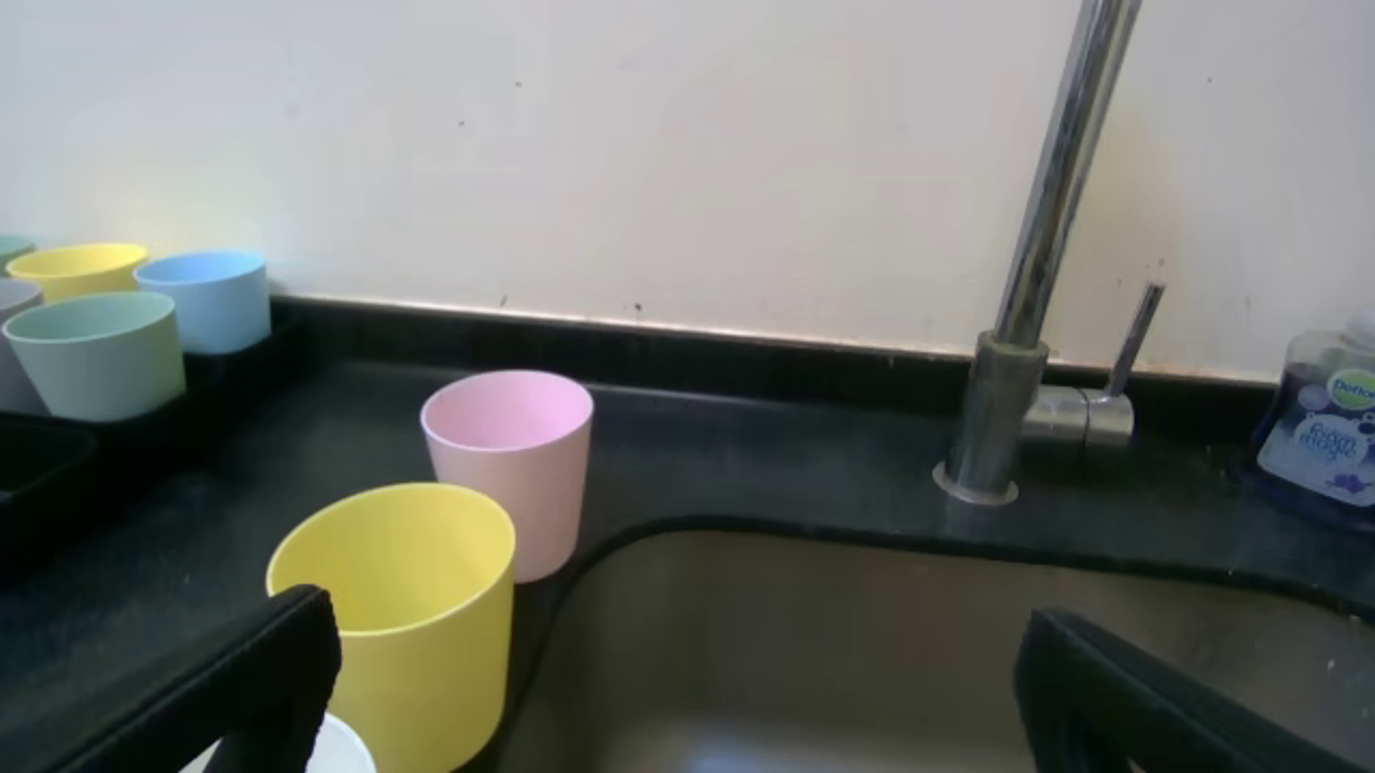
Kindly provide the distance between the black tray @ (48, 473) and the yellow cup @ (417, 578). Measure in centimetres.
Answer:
around 20.5 centimeters
